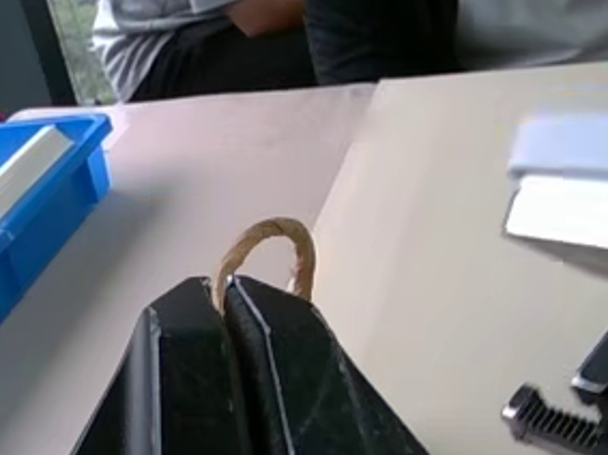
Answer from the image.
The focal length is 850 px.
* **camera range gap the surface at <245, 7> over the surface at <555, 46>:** 30.6 centimetres
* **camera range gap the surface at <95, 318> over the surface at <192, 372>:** 43.4 centimetres
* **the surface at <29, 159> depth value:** 56.7 centimetres
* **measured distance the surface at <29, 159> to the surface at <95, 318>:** 13.5 centimetres
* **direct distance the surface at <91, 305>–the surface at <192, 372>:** 46.5 centimetres
